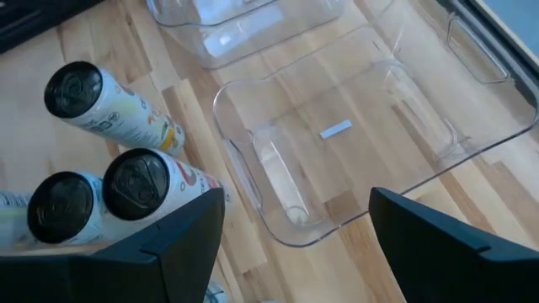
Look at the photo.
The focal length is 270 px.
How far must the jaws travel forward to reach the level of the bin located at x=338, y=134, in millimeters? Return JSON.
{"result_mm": 238}

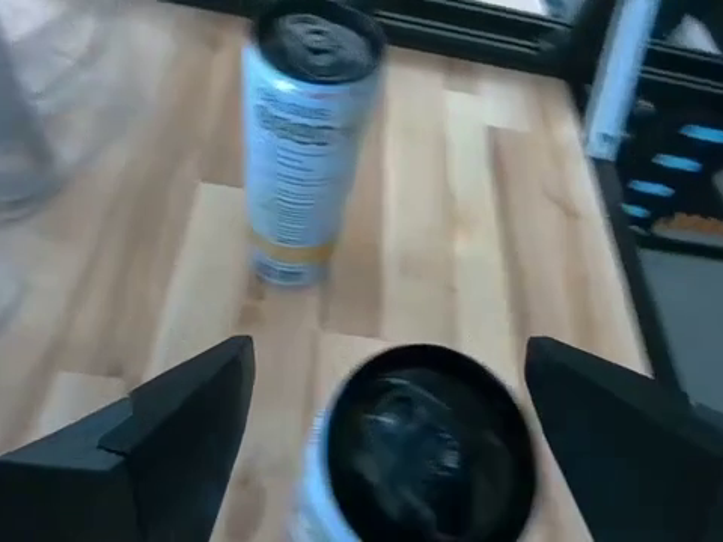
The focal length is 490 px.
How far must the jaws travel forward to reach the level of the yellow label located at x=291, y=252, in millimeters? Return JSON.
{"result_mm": 167}

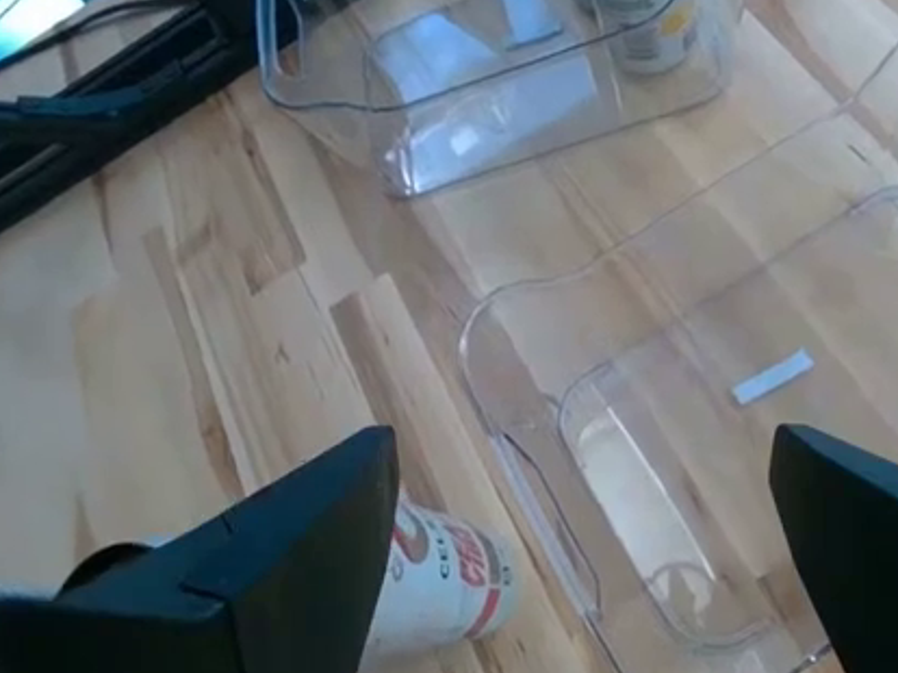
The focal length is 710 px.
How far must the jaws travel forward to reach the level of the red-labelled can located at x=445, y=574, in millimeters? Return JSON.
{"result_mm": 112}

